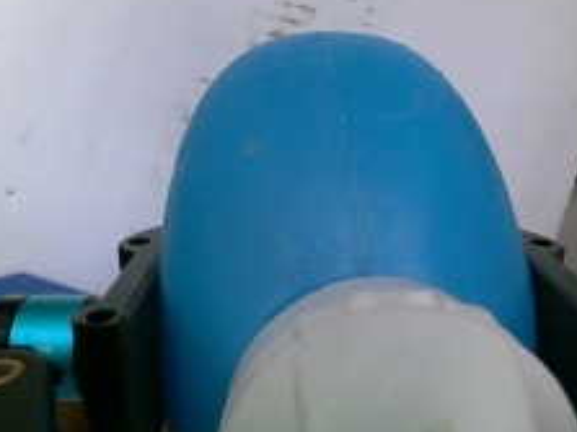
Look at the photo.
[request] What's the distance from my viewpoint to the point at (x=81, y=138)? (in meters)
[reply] 0.431
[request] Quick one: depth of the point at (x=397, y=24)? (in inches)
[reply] 16.7
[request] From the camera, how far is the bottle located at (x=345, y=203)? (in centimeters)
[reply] 8.1
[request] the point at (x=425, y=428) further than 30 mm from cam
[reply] Yes.
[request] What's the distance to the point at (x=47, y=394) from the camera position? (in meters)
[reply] 0.066
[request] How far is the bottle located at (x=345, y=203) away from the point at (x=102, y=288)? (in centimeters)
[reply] 39.0
